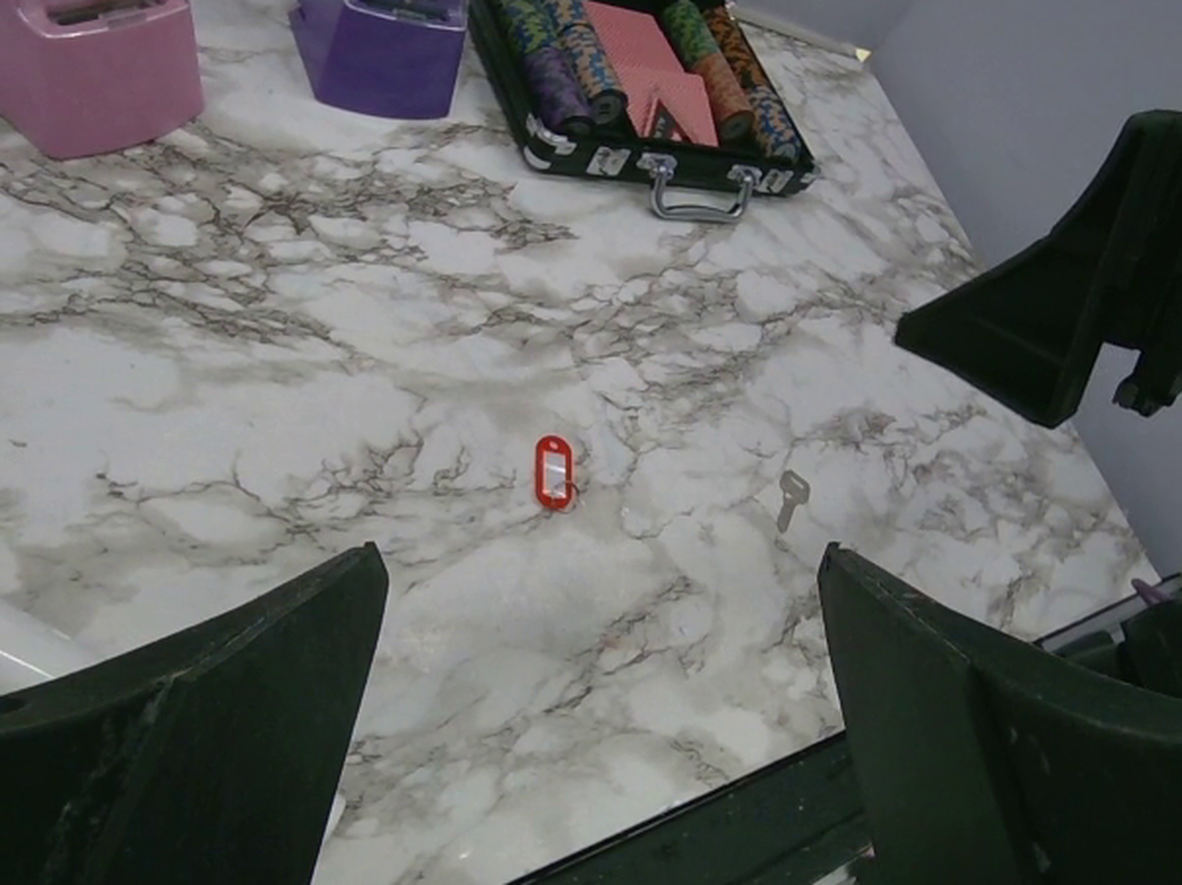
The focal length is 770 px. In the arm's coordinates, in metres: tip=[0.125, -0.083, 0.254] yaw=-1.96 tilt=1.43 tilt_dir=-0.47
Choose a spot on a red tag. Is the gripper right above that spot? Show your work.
Red tag: at (556, 466)
Spot straight below the gripper: (348, 766)
Error right in the image ≈ 0.088 m
Error up in the image ≈ 0.176 m
Image right, in the arm's axes = (cos(yaw), sin(yaw)) = (cos(-1.96), sin(-1.96)) = (-0.379, -0.925)
Image up, in the arm's axes = (-sin(yaw), cos(yaw)) = (0.925, -0.379)
Move = error right · image right + error up · image up = 0.088 · (-0.379, -0.925) + 0.176 · (0.925, -0.379) = (0.129, -0.148) m
New position = tip + move = (0.125, -0.083) + (0.129, -0.148) = (0.254, -0.231) m
Distance to move = √(0.129² + (-0.148)²) = 0.196 m
Lined up (within 0.02 m)? 0.196 ≥ 0.02, so no
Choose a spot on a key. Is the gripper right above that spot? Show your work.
Key: at (796, 489)
Spot straight below the gripper: (348, 766)
Error right in the image ≈ 0.276 m
Error up in the image ≈ 0.212 m
Image right, in the arm's axes = (cos(yaw), sin(yaw)) = (cos(-1.96), sin(-1.96)) = (-0.379, -0.925)
Image up, in the arm's axes = (-sin(yaw), cos(yaw)) = (0.925, -0.379)
Move = error right · image right + error up · image up = 0.276 · (-0.379, -0.925) + 0.212 · (0.925, -0.379) = (0.091, -0.336) m
New position = tip + move = (0.125, -0.083) + (0.091, -0.336) = (0.216, -0.419) m
Distance to move = √(0.091² + (-0.336)²) = 0.348 m
Lined up (within 0.02 m)? 0.348 ≥ 0.02, so no
